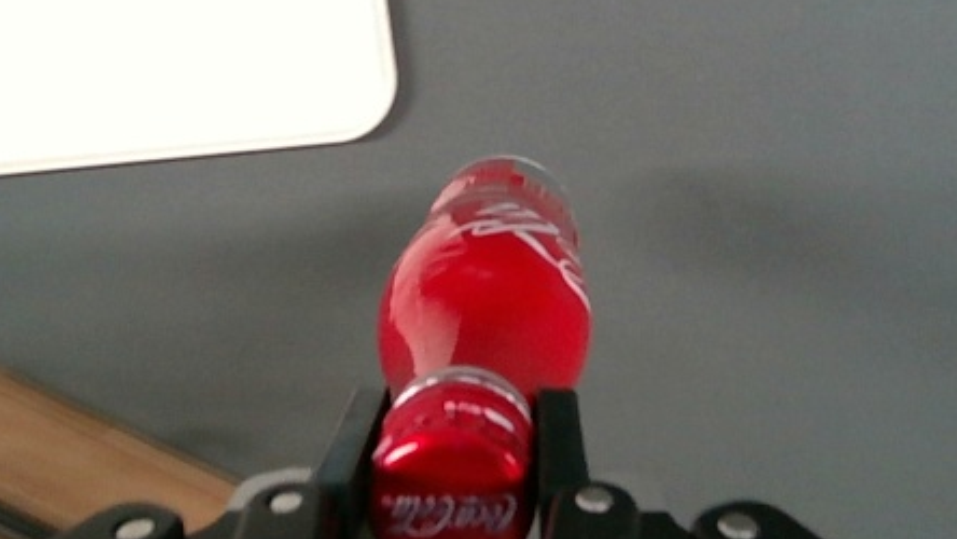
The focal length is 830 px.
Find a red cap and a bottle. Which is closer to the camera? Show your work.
Red cap: pixel (453, 507), depth ≈ 12.4 cm
Bottle: pixel (486, 302), depth ≈ 16.8 cm
Comparison: 12.4 < 16.8
Answer: red cap
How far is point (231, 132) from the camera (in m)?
0.46
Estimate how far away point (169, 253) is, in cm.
47.5
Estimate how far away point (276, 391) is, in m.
0.48
